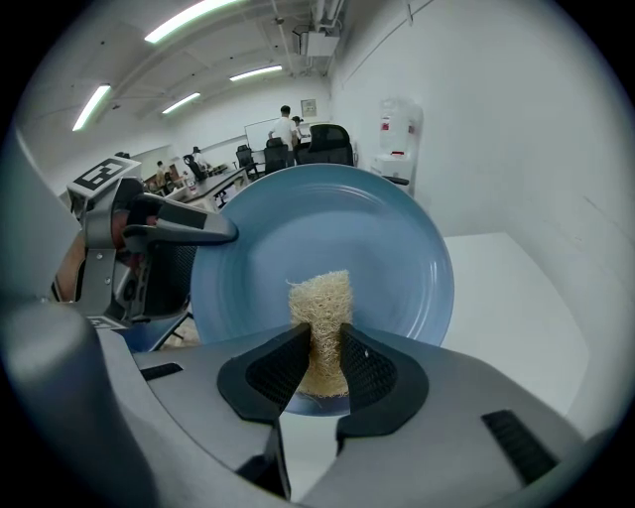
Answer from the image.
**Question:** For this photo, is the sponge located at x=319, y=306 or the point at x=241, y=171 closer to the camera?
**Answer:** the sponge located at x=319, y=306

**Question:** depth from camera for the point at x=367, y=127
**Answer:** 166.1 cm

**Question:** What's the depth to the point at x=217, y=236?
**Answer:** 11.9 cm

